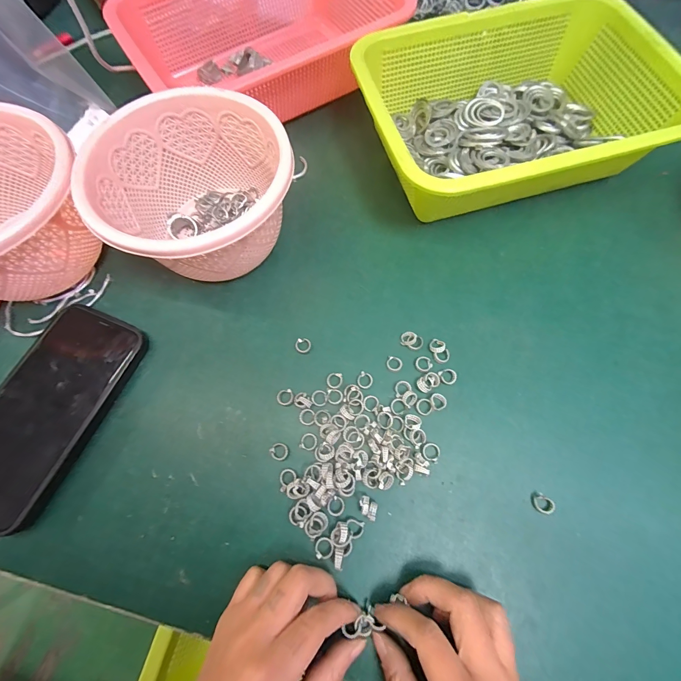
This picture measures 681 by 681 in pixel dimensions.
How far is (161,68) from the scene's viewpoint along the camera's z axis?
36.5 centimetres

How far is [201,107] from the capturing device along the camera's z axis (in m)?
0.264

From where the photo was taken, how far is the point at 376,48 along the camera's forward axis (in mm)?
295

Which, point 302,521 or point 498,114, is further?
point 498,114

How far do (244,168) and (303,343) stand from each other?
17.7 cm

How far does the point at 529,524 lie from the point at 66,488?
33.0 centimetres

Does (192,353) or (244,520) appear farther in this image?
(192,353)

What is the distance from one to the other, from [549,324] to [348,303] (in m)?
0.169

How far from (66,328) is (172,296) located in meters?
0.083

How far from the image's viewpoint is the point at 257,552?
221mm

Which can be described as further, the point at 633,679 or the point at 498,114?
the point at 498,114

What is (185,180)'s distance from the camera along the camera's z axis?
0.305 m

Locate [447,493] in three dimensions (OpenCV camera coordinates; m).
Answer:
(0.076, 0.109, 0.231)

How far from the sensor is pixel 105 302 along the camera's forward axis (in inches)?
11.43

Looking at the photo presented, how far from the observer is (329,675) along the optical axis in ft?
0.595

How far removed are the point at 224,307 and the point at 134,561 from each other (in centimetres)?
19.4

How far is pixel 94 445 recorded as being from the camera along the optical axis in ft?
0.806

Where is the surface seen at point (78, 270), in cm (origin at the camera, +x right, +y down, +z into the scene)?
(-22.3, -6.0, 27.6)

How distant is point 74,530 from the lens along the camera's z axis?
224mm

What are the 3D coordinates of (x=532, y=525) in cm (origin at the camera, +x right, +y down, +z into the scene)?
(13.1, 12.7, 22.2)

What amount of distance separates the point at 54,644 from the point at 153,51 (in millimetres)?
1166
